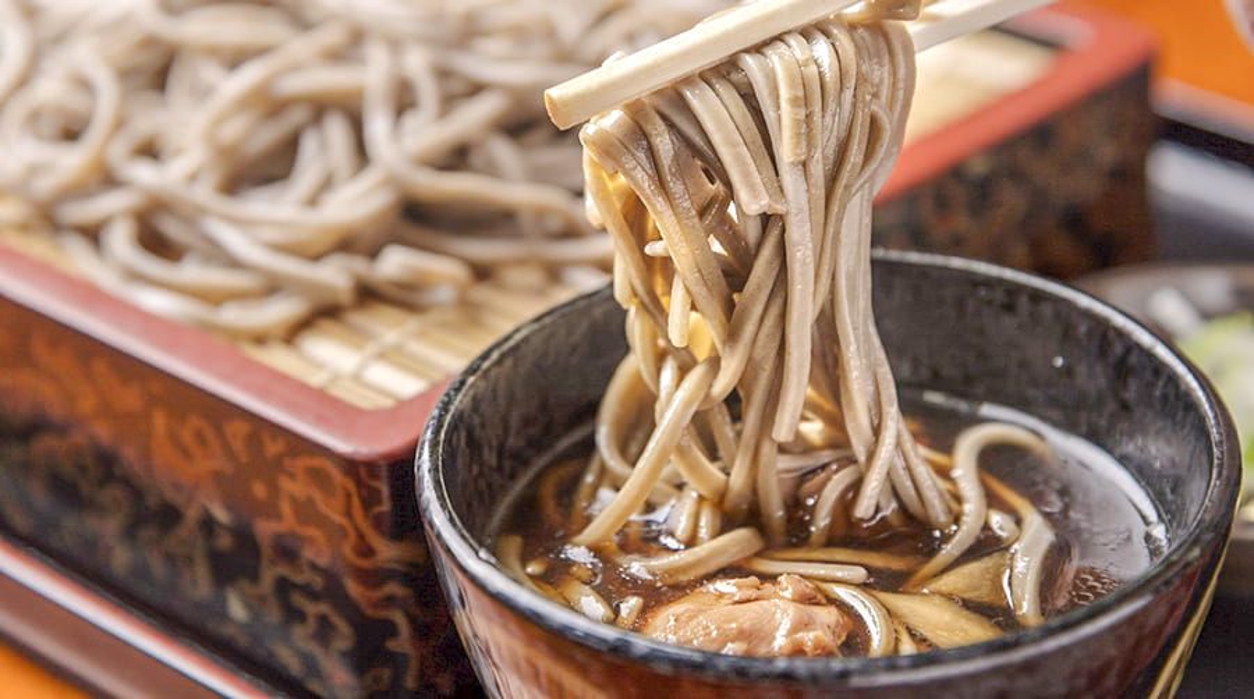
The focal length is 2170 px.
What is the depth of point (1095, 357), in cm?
38.6
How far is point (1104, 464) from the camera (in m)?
0.389
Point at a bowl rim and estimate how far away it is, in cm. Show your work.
Location: (850, 667)
Endpoints: (432, 545), (1235, 500)
Size in pixels = √((1235 - 432)² + (545 - 500)²) = 804 px
Physical size ≈ 11.4 cm
Distance from the camera = focal length × physical size / size in pixels = 2170 × 11.4 / 804 = 30.8 cm
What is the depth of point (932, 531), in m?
0.368
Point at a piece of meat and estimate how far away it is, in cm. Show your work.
Location: (751, 620)
Endpoints: (648, 617), (849, 623)
Size in pixels = √((849 - 648)² + (623 - 617)²) = 201 px
Physical size ≈ 3.1 cm
Distance from the camera = focal length × physical size / size in pixels = 2170 × 3.1 / 201 = 33.5 cm
